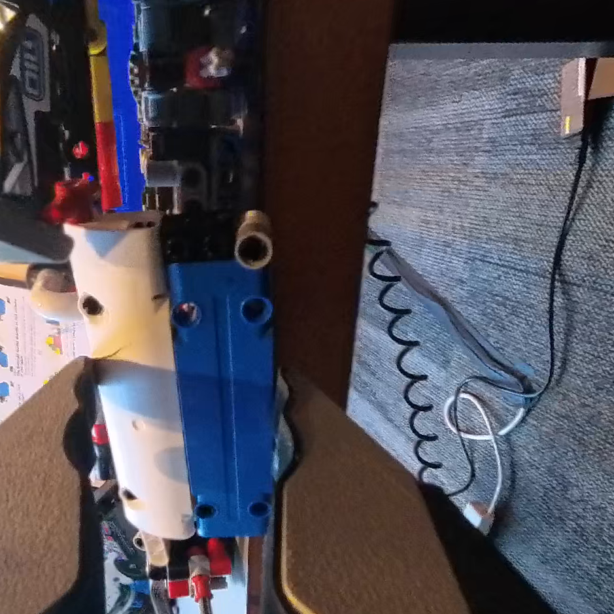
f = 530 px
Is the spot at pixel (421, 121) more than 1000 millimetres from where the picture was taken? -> Yes.
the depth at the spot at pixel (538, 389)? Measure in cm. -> Measured from the camera, the spot at pixel (538, 389) is 104.3 centimetres away.
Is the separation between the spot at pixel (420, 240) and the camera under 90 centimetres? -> No.
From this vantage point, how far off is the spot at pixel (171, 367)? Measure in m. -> The distance from the camera to the spot at pixel (171, 367) is 0.127 metres.
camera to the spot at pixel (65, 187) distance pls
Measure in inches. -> The z-distance from the camera to the spot at pixel (65, 187) is 4.5 inches.
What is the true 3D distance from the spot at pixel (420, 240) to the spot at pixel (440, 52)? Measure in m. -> A straight line from the spot at pixel (420, 240) to the spot at pixel (440, 52) would be 0.877 metres long.
